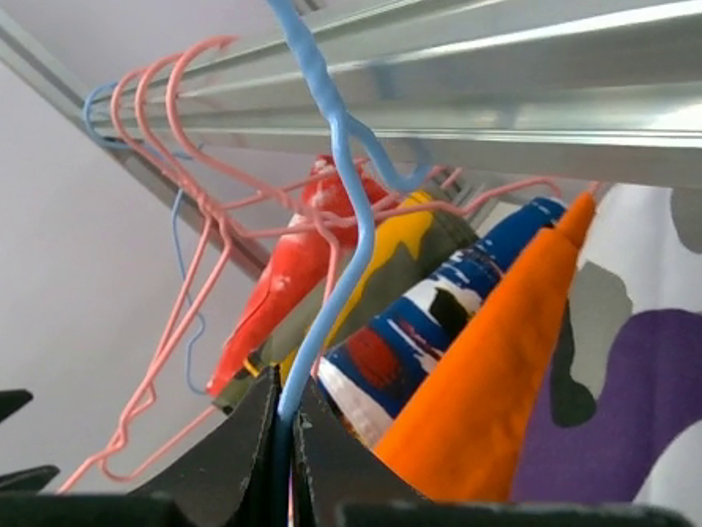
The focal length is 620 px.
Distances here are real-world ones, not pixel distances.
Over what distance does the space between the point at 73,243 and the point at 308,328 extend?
442mm

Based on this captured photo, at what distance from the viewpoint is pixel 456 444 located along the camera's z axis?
1.148ft

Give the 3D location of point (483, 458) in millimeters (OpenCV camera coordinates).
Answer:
(75, 111, 354)

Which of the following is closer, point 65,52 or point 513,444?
point 513,444

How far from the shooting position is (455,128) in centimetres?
12.4

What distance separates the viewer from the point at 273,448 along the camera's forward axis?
3.59 inches

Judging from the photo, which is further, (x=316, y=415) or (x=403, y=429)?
(x=403, y=429)

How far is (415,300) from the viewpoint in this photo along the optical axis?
41.9 cm

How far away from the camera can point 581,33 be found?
85 millimetres

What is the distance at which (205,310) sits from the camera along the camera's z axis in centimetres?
86.7

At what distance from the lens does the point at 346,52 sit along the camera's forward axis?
0.461 feet

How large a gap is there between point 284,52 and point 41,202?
66.4 centimetres

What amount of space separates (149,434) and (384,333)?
58.9 cm

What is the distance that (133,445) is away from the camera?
0.856m

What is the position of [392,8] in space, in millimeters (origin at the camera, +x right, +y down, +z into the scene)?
(8, -52, 130)

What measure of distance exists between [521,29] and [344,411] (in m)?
0.336

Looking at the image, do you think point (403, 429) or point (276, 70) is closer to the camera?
point (276, 70)
